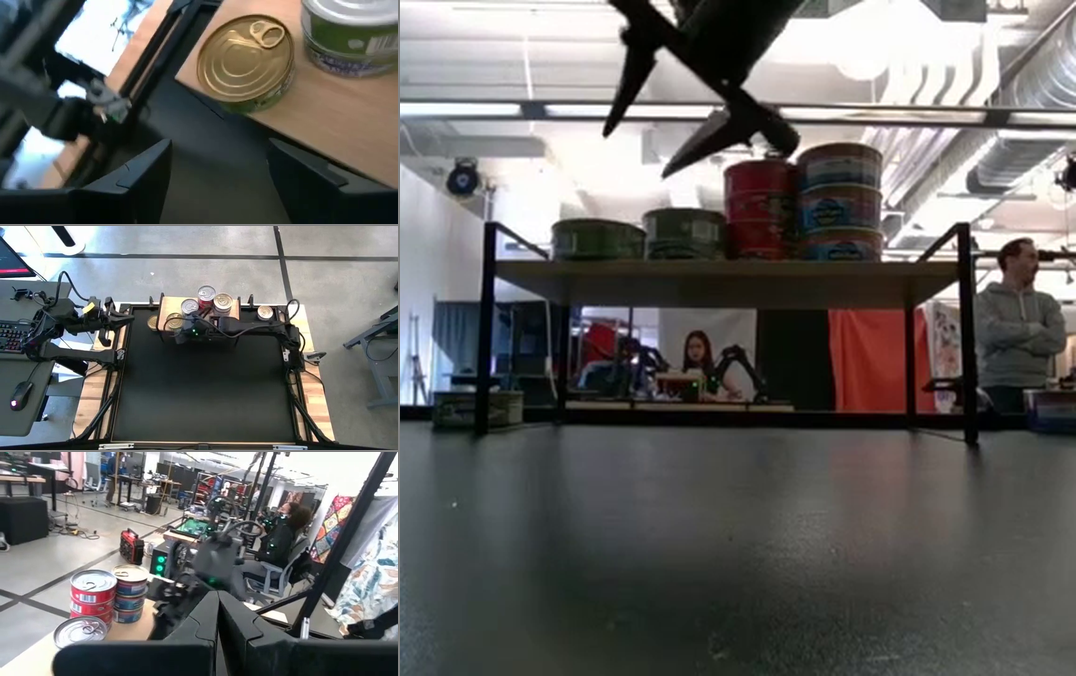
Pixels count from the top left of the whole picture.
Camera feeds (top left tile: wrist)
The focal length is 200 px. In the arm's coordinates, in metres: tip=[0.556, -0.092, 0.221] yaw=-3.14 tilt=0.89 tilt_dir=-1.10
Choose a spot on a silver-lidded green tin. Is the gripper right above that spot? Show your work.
Silver-lidded green tin: at (351, 37)
Where the gripper would land: (285, 180)
Offset right in the picture: about 0.075 m
Offset up in the picture: about 0.061 m
Picture right, in the arm's axes = (cos(yaw), sin(yaw)) = (cos(-3.14), sin(-3.14)) = (-1.000, -0.002)
Picture up, in the arm's axes = (-sin(yaw), cos(yaw)) = (0.002, -1.000)
Move = offset right * picture right + offset up * picture up = 0.075 * (-1.000, -0.002) + 0.061 * (0.002, -1.000) = (-0.075, -0.061) m
New position = tip + move = (0.556, -0.092) + (-0.075, -0.061) = (0.481, -0.153) m
Length of the move = sqrt((-0.075)^2 + (-0.061)^2) = 0.097 m
Lined up (within 0.02 m)? 0.097 >= 0.02, so no
